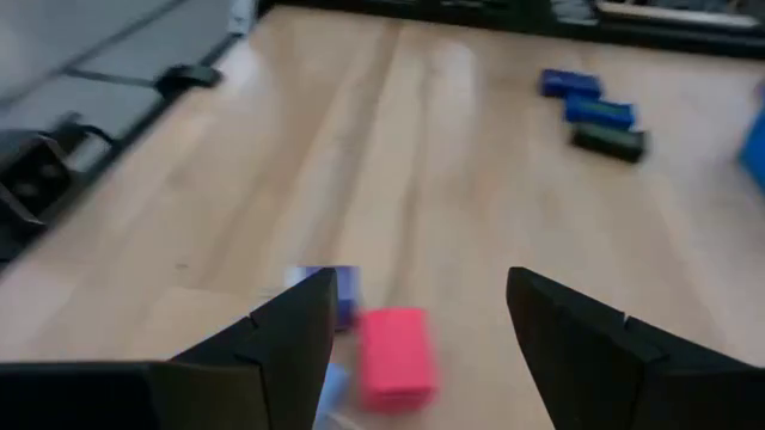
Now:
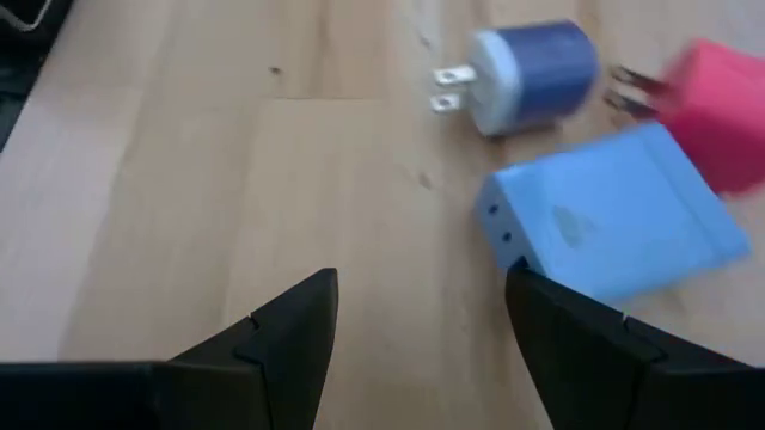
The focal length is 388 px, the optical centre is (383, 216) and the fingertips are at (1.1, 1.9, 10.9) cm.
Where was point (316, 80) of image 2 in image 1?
[207, 276]
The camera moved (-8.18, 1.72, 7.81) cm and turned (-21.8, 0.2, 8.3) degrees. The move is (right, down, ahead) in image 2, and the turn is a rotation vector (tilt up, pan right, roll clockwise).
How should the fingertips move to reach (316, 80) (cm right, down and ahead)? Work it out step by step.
Same point in image 1: (207, 276)
Lens distortion: small
With the camera's turn undone = (207, 276) rotated by (21.8, -0.2, -8.3) degrees = (205, 152)
Shift in x = 205 − 316 = -111 px
Pixels from centre = 205 − 383 = -178 px
Depth = (focal length × move right − pixels from centre × move ahead) ÷ shift = (388 × (-8.18) − (-178) × 7.81) ÷ (-111) = (-3173.84 − (-1390.18)) ÷ (-111) = -1783.66 ÷ (-111) = 16.1 cm
Right of the camera = (x − centre x) × depth ÷ focal length = (316 − 383) × 16.1 ÷ 388 = -2.8 cm
Down from the camera = (y − centre y) × depth ÷ focal length = (80 − 216) × 16.1 ÷ 388 = -5.6 cm
Offset = (right, down, depth) − fingertips = (-2.8, -5.6, 16.1) − (1.1, 1.9, 10.9) = (-3.9, -7.5, 5.2) cm
If I closed now, would that point be between the fingertips? no
